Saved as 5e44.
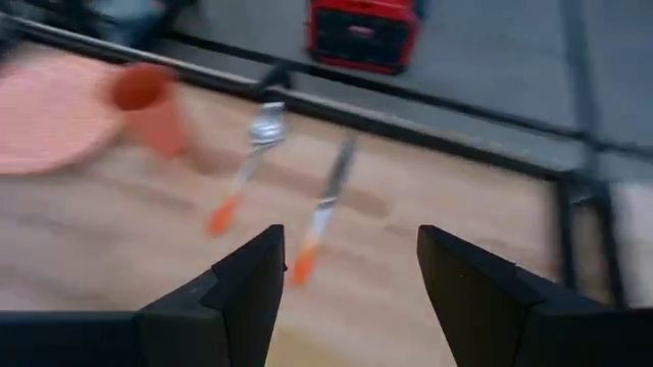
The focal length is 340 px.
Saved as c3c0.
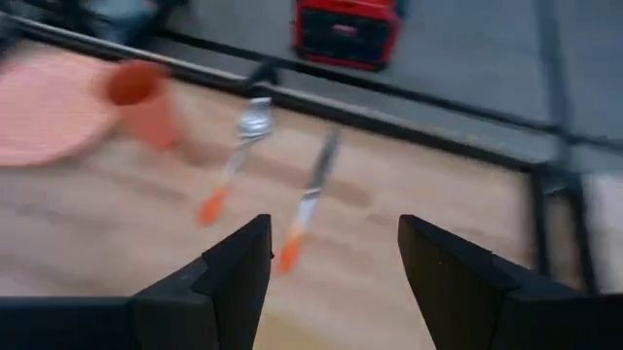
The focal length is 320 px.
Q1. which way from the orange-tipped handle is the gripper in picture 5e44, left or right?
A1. right

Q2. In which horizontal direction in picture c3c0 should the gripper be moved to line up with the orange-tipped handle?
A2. left

